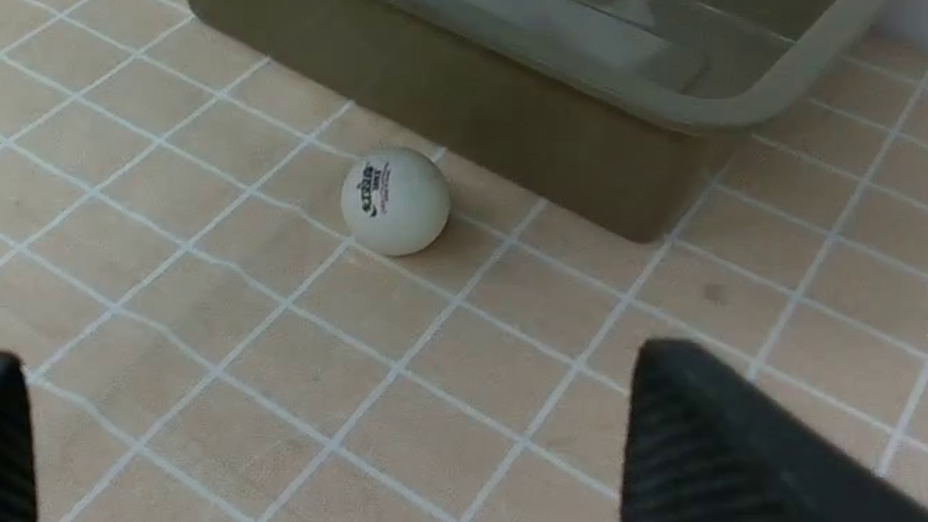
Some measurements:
[request] Estimate how far from the lens the plain ball near [393, 192] is. In centimeters, please. Tell me briefly.
[reply] 45.2 centimetres, roughly.
[request] Verify: width of the plain ball near [393, 192] > 8 centimetres? (Y/N)
[reply] N.
